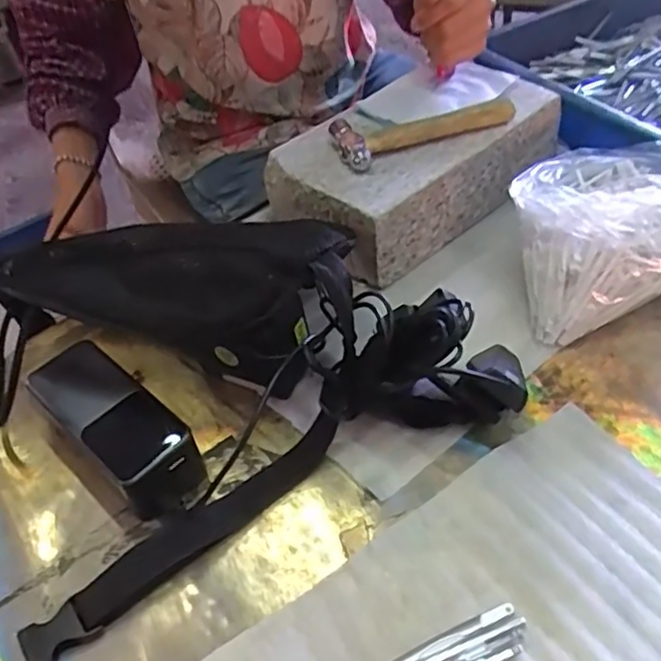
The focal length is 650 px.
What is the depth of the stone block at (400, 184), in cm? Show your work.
Endpoints: (276, 218), (518, 78)
Real span: about 25.3 cm
Apparent span = sqrt((518 - 276)^2 + (218 - 78)^2) = 280 px
Depth = focal length * real span / apparent span = 650 * 25.3 / 280 = 58.7 cm
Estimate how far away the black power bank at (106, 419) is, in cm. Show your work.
Endpoints: (54, 357), (185, 500)
Real span: about 13.0 cm
Apparent span = sqrt((185 - 54)^2 + (500 - 357)^2) = 194 px
Depth = focal length * real span / apparent span = 650 * 13.0 / 194 = 43.6 cm
